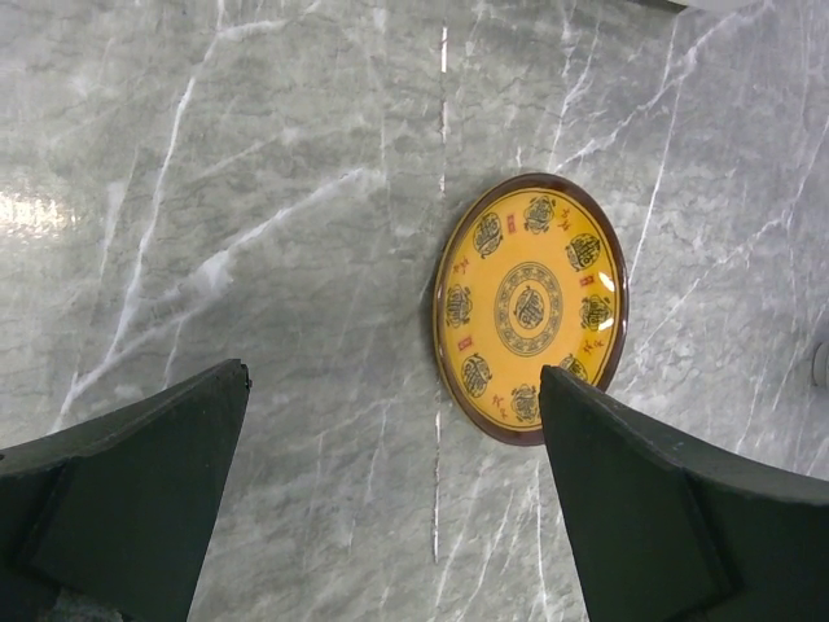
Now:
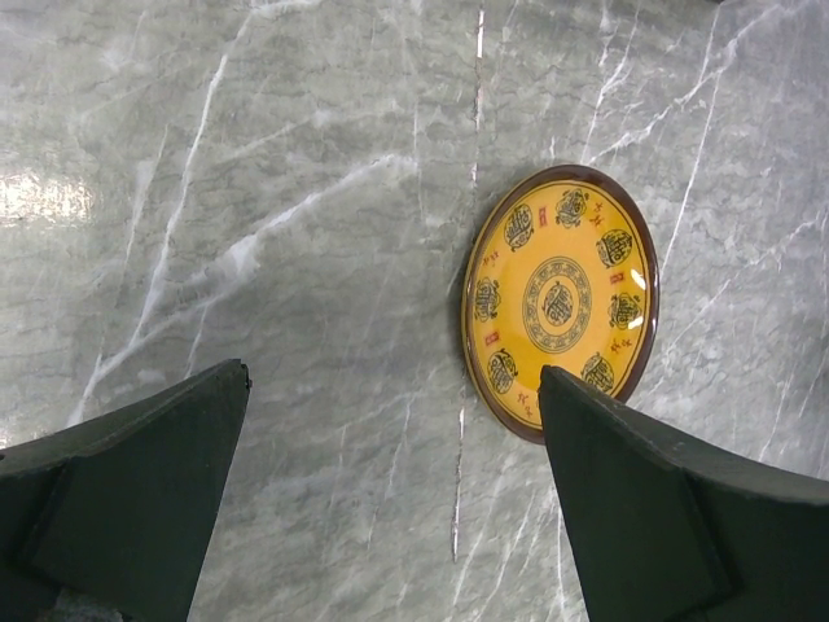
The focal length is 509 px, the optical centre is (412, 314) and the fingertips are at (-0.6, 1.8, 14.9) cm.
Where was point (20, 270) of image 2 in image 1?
out of view
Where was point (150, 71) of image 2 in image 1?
[119, 96]
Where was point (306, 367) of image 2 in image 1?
[281, 377]
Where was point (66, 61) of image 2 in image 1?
[35, 88]
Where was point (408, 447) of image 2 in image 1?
[386, 452]
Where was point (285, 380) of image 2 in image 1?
[261, 390]
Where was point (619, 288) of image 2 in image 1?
[590, 290]
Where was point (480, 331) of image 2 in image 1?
[452, 337]
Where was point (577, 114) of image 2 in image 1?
[542, 124]
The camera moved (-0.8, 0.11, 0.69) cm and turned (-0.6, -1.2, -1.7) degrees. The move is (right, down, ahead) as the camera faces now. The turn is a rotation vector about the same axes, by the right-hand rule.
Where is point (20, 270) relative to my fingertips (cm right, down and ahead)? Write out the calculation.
Same point in image 1: out of view, so can't triangulate
Depth by eye ≈ 16.3 cm
Right of the camera ≈ -12.8 cm
Down from the camera ≈ -1.4 cm
From the fingertips = (right, down, depth) − fingertips = (-12.8, -1.4, 16.3) − (-0.6, 1.8, 14.9) = (-12.2, -3.2, 1.4) cm
Is that point where the fingertips would close? no
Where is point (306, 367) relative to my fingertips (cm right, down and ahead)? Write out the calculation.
Same point in image 1: (281, 377)
Lens distortion: small
With the camera's turn undone = (281, 377) rotated by (0.6, 1.2, 1.7) degrees = (291, 368)
Parallax in x = 291 − 306 = -15 px
Pixels from centre = 291 − 412 = -121 px
Depth = (focal length × move right − pixels from centre × move ahead) / parallax = (509 × (-0.8) − (-121) × 0.69) / (-15) = (-407.2 − (-83.49)) / (-15) = -323.71 / (-15) = 21.6 cm
Right of the camera = (x − centre x) × depth / focal length = (306 − 412) × 21.6 / 509 = -4.5 cm
Down from the camera = (y − centre y) × depth / focal length = (367 − 314) × 21.6 / 509 = 2.2 cm
From the fingertips = (right, down, depth) − fingertips = (-4.5, 2.2, 21.6) − (-0.6, 1.8, 14.9) = (-3.9, 0.4, 6.7) cm
Is that point where the fingertips would close? no
